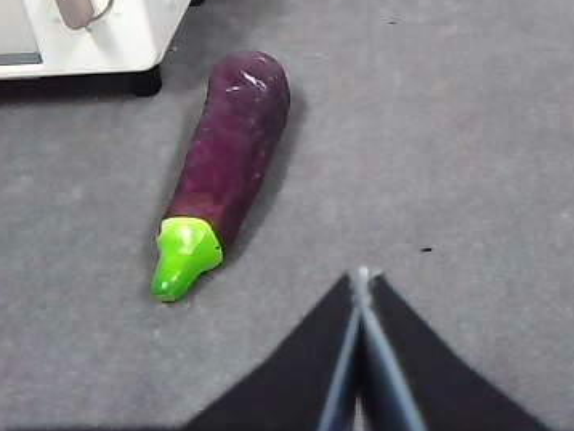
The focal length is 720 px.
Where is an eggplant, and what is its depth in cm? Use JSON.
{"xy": [242, 122], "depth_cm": 34.5}
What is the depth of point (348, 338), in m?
0.103
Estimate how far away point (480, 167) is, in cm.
36.7
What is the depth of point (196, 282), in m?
0.306
